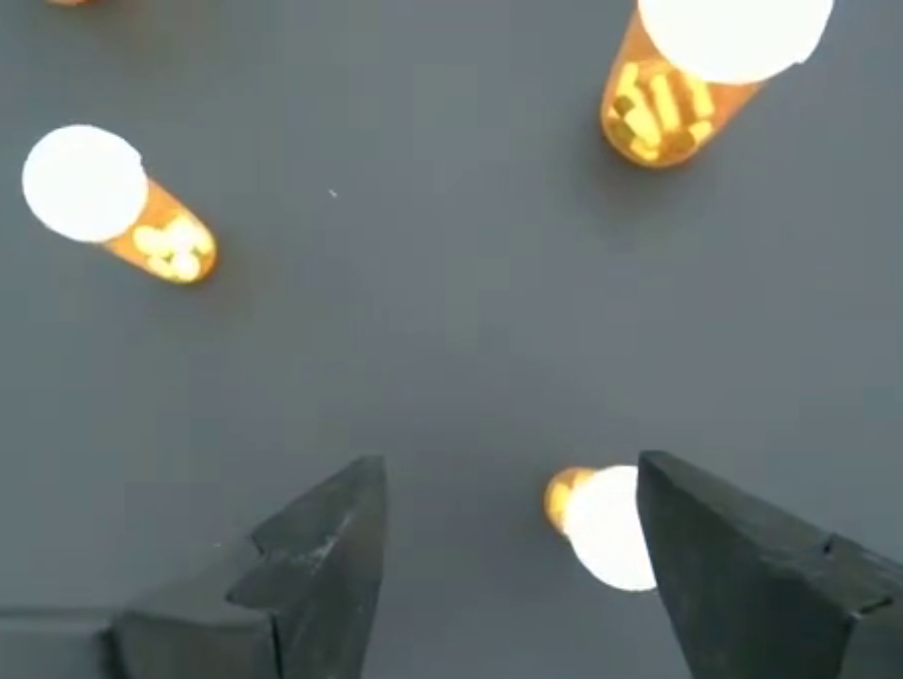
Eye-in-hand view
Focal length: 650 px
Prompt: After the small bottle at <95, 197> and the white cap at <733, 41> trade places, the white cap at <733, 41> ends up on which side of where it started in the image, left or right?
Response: left

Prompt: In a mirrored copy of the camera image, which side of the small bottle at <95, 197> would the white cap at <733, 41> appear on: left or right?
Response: left

